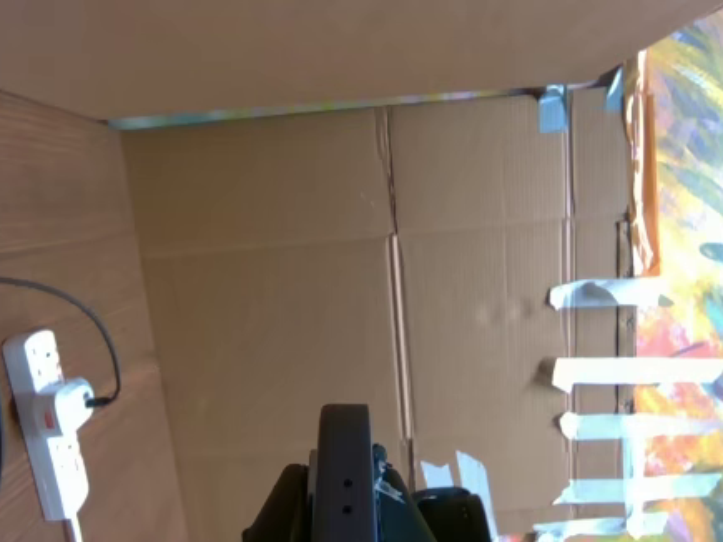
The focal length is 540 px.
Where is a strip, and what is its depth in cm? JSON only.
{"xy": [577, 371], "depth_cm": 97.3}
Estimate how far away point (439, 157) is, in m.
0.895
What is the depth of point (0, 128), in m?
0.570
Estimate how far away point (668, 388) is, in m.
0.983
